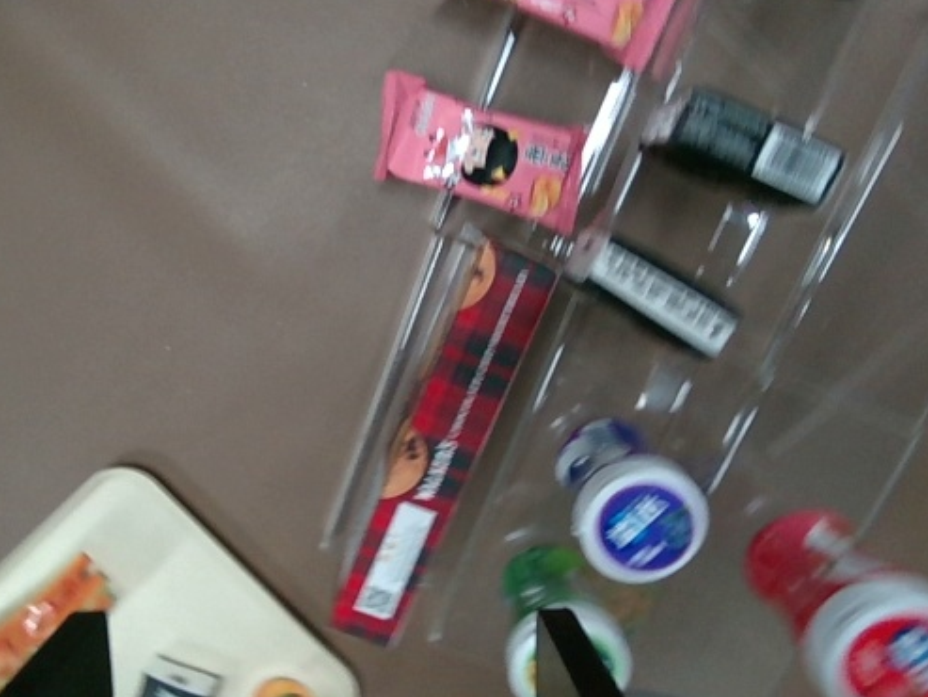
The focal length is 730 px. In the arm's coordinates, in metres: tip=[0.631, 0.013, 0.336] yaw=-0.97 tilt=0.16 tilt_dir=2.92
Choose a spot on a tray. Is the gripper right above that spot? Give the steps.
Tray: pixel (112, 534)
Spot straight below the gripper: (421, 326)
Error right in the image ≈ -0.234 m
Error up in the image ≈ -0.159 m
Image right, in the arm's axes = (cos(yaw), sin(yaw)) = (cos(-0.97), sin(-0.97)) = (0.565, -0.825)
Image up, in the arm's axes = (-sin(yaw), cos(yaw)) = (0.825, 0.565)
Move = error right × image right + error up × image up = -0.234 × (0.565, -0.825) + (-0.159) × (0.825, 0.565) = (-0.263, 0.103) m
Target = tip + move = (0.631, 0.013) + (-0.263, 0.103) = (0.368, 0.116) m
Distance to move = √((-0.263)² + 0.103²) = 0.282 m
Lined up (within 0.02 m)? 0.282 ≥ 0.02, so no
